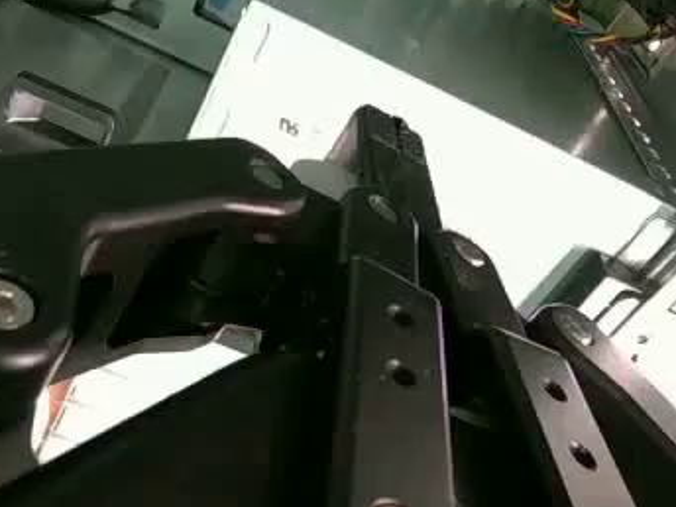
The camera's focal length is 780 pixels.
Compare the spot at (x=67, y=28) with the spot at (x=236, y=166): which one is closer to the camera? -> The spot at (x=236, y=166), I think.
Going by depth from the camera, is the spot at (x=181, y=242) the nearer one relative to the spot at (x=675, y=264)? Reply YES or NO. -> YES
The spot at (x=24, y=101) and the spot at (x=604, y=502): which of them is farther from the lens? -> The spot at (x=24, y=101) is further.
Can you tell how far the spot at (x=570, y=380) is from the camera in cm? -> About 9.9 centimeters.
